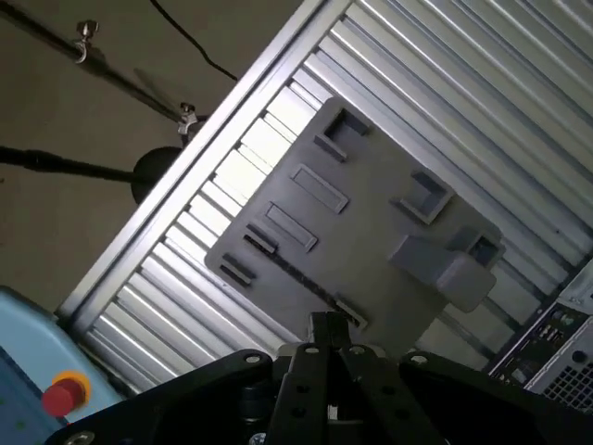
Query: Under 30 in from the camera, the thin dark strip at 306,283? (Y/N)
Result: Y
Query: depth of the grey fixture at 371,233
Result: ~13.9 in
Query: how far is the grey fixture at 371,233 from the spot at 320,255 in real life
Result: ~2.1 in
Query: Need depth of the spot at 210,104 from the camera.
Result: ~44.5 in
